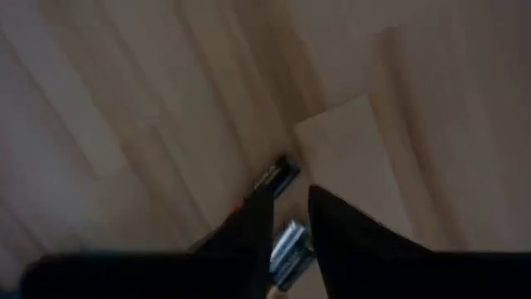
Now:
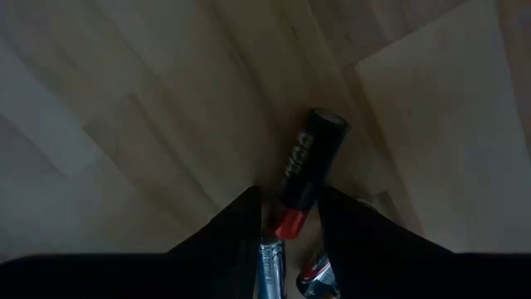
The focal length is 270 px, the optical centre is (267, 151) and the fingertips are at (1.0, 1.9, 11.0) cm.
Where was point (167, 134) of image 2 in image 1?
[174, 154]
